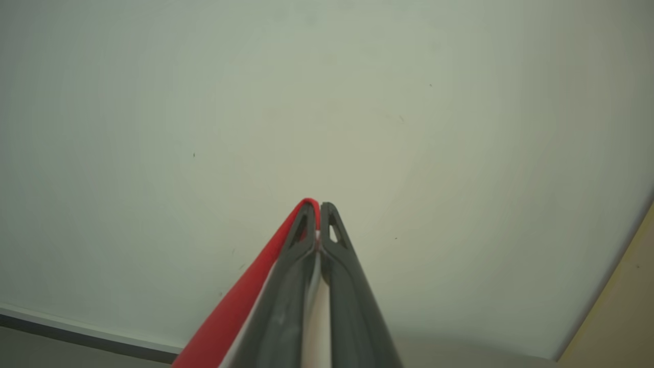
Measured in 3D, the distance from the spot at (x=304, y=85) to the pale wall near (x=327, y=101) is 6 cm.
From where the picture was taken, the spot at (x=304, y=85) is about 55 cm away.
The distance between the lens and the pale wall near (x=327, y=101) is 57 cm.
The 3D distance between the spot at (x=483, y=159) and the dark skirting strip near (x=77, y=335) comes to 116 cm.
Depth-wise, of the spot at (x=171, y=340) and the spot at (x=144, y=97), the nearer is the spot at (x=144, y=97).
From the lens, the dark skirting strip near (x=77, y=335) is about 61 cm away.
